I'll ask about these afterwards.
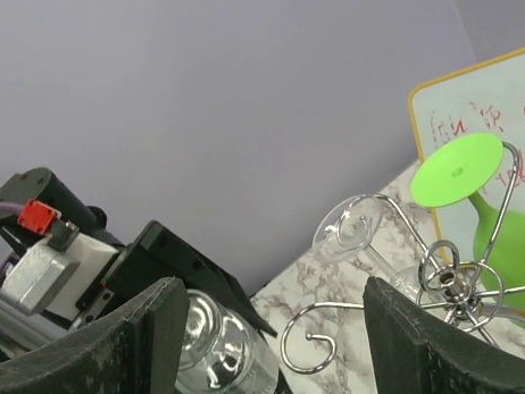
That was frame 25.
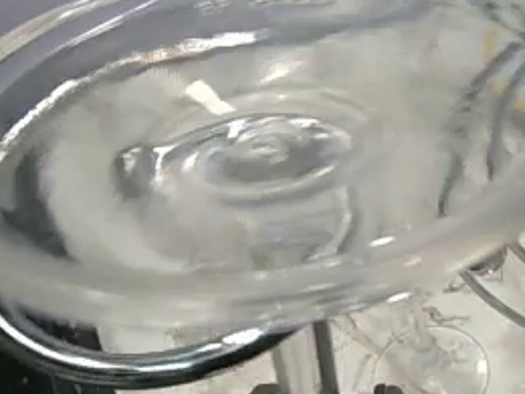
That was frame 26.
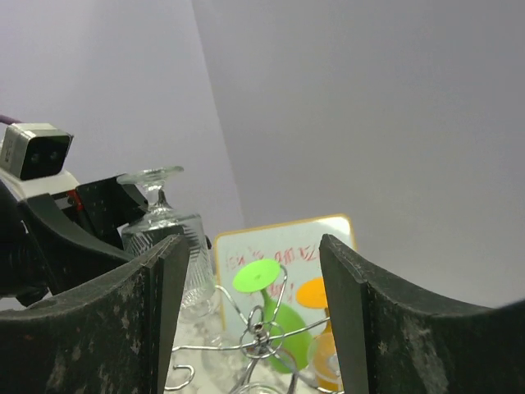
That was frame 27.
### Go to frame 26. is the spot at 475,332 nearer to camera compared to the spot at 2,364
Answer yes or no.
yes

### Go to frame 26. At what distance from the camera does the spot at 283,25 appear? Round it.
~11 centimeters

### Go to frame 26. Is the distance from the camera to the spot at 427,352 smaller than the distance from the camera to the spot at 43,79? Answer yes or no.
no

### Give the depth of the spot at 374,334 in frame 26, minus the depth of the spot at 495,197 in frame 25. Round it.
-12 centimeters

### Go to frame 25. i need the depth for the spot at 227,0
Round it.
~77 centimeters

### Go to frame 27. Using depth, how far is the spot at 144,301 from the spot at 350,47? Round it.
~71 centimeters

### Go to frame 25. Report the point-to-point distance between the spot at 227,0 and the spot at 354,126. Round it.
~34 centimeters

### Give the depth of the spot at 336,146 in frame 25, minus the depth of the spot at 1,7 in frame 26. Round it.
17 centimeters

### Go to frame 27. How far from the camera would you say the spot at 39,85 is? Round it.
~70 centimeters

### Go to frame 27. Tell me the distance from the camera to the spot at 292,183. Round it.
~96 centimeters

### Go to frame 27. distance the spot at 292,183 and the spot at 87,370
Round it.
~91 centimeters

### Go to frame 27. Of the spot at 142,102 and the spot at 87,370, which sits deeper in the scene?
the spot at 142,102

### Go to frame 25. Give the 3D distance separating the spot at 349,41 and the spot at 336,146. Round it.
~20 centimeters

